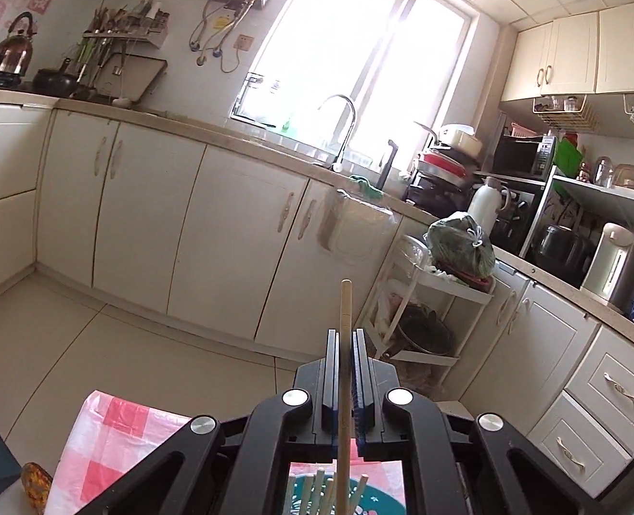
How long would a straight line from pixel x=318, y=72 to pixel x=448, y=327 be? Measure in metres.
About 1.427 metres.
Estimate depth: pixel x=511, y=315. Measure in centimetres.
About 83.7 centimetres.
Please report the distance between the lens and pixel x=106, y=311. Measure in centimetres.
About 98.6 centimetres.
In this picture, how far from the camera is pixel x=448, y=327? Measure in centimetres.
About 112.0 centimetres.
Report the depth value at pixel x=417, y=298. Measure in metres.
About 1.101 metres.
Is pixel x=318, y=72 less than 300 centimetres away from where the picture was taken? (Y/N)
Y.
